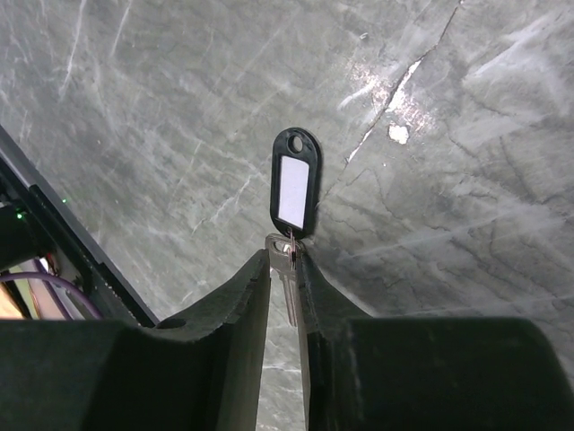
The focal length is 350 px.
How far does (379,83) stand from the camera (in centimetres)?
11.0

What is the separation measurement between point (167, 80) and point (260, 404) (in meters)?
0.214

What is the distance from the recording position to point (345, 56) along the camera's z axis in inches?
4.46

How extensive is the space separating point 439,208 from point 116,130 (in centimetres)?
19.6

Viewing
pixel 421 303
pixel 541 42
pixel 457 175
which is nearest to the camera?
pixel 541 42

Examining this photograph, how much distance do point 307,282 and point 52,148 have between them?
0.291m

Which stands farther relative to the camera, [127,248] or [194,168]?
[127,248]

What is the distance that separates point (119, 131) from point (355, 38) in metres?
0.166

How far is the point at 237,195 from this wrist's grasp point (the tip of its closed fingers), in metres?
0.042

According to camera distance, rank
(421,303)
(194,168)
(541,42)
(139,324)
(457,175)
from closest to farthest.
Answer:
(541,42), (457,175), (421,303), (194,168), (139,324)

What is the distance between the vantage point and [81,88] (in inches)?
8.85

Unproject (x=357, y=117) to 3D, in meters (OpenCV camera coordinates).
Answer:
(0.022, -0.033, 0.119)

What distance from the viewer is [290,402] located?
0.718 feet

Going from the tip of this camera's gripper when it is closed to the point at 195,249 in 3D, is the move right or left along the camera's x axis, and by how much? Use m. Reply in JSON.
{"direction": "left", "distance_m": 0.054}

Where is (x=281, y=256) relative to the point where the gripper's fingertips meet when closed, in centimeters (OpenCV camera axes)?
(-0.1, 0.2, 1.7)

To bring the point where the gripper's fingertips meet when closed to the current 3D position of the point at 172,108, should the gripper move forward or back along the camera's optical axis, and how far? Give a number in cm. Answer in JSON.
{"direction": "forward", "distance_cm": 2.7}

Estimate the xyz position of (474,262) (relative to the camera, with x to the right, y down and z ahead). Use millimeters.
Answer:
(59, 16, 114)

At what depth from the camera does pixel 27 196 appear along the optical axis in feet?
1.221

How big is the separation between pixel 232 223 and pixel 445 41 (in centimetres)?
12.5

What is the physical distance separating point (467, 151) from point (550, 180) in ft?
0.072

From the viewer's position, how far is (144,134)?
0.200 meters

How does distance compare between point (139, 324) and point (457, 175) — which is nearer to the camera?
point (457, 175)

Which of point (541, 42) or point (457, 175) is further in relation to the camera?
point (457, 175)

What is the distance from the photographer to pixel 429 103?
0.340 ft

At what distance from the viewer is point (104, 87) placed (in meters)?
0.207

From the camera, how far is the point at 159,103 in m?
0.182

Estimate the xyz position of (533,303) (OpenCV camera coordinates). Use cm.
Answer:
(7.4, 2.8, 10.8)
